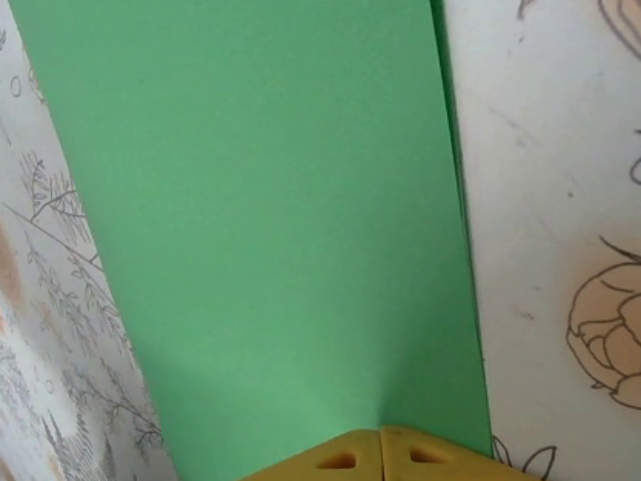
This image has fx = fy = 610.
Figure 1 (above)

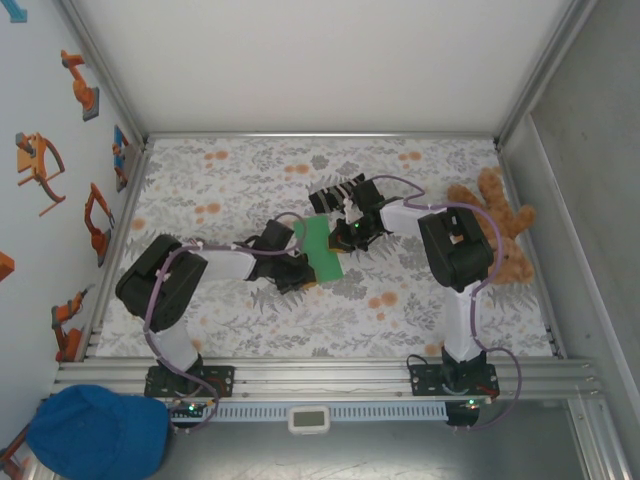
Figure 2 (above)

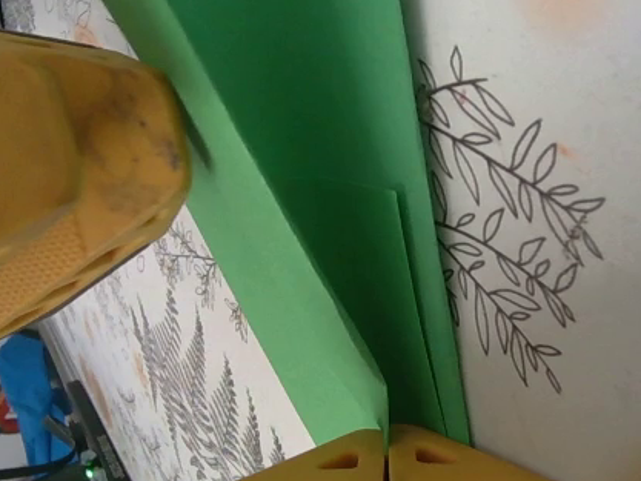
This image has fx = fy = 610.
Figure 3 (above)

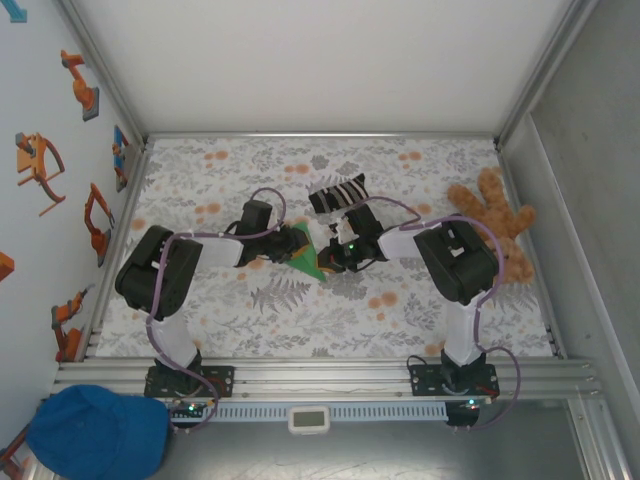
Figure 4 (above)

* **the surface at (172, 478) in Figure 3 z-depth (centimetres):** 27.4
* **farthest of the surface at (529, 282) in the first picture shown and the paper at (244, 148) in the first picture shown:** paper at (244, 148) in the first picture shown
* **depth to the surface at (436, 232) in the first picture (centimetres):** 7.1
